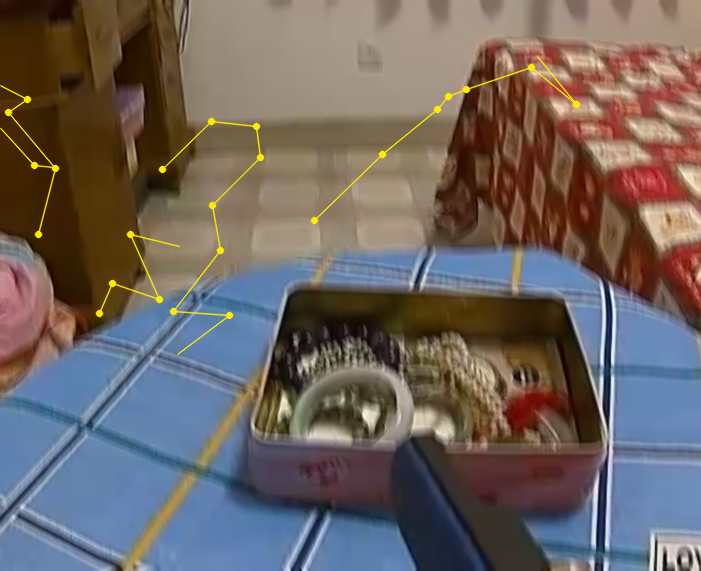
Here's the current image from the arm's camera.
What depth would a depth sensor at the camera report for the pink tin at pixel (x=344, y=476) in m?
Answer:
0.348
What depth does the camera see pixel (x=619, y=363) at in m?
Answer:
0.455
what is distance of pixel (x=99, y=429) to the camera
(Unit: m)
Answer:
0.388
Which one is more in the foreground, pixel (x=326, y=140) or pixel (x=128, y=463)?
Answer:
pixel (x=128, y=463)
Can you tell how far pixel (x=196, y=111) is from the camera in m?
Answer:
2.334
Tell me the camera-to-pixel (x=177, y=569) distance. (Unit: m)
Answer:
0.313
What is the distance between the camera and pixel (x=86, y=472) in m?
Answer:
0.357
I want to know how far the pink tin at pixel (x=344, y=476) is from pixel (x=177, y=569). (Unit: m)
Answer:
0.102
